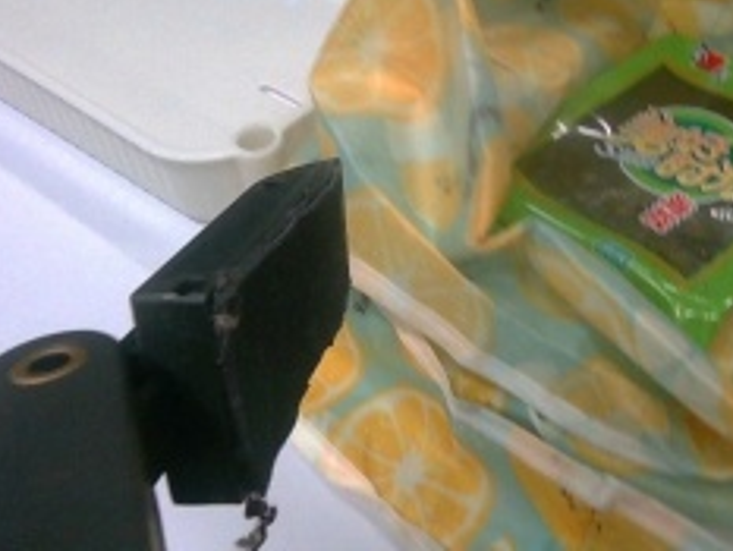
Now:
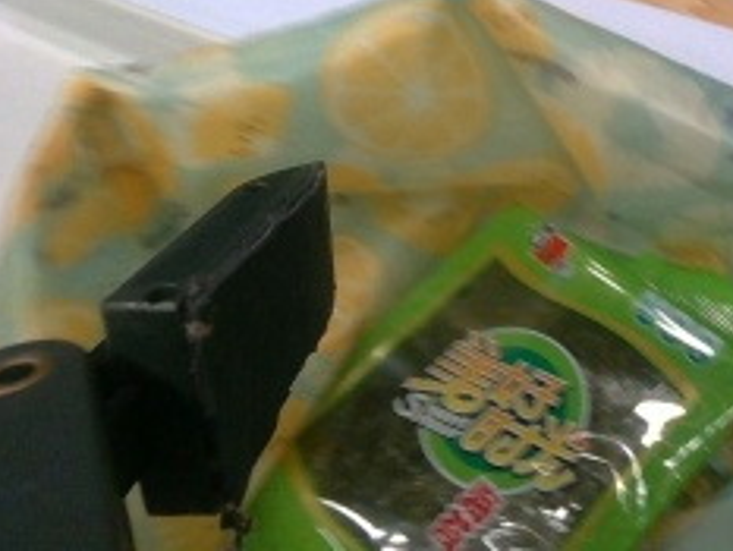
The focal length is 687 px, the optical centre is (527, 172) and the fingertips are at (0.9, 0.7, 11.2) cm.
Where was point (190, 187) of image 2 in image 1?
out of view
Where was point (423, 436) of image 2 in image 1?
[623, 166]
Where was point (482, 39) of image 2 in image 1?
out of view
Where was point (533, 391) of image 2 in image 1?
[708, 144]
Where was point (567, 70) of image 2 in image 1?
out of view
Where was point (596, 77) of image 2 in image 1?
out of view
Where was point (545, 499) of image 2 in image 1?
[728, 204]
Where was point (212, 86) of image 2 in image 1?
out of view
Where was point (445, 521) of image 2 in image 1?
[652, 212]
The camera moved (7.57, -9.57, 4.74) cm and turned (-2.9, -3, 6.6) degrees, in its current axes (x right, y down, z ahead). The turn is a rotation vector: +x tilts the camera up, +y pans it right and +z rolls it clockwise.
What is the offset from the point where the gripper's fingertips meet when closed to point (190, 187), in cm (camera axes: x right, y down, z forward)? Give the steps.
In image 1: out of view, so can't triangulate
Depth by eye ≈ 18.2 cm
Right of the camera = (x - centre x) · depth / focal length = (190 - 527) · 18.2 / 687 = -8.9 cm
Down from the camera = (y - centre y) · depth / focal length = (187 - 172) · 18.2 / 687 = 0.4 cm
From the fingertips = (right, down, depth) - fingertips = (-8.9, 0.4, 18.2) - (0.9, 0.7, 11.2) = (-9.8, -0.3, 7.0) cm
Between the fingers? no
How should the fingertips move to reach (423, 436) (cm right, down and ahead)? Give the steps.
In image 1: (623, 166)
Lens distortion: small
With the camera's turn undone = (623, 166) rotated by (2.9, 3, -6.6) degrees = (657, 118)
Parallax in y = 118 - 436 = -318 px
Pixels from centre = 118 - 172 = -54 px
Depth = (focal length · move down - pixels from centre · move ahead) / parallax = (687 · (-9.57) - (-54) · 4.74) / (-318) = (-6574.59 - (-255.96)) / (-318) = -6318.63 / (-318) = 19.9 cm
Right of the camera = (x - centre x) · depth / focal length = (423 - 527) · 19.9 / 687 = -3.0 cm
Down from the camera = (y - centre y) · depth / focal length = (436 - 172) · 19.9 / 687 = 7.6 cm
From the fingertips = (right, down, depth) - fingertips = (-3.0, 7.6, 19.9) - (0.9, 0.7, 11.2) = (-3.9, 6.9, 8.7) cm
Between the fingers? no
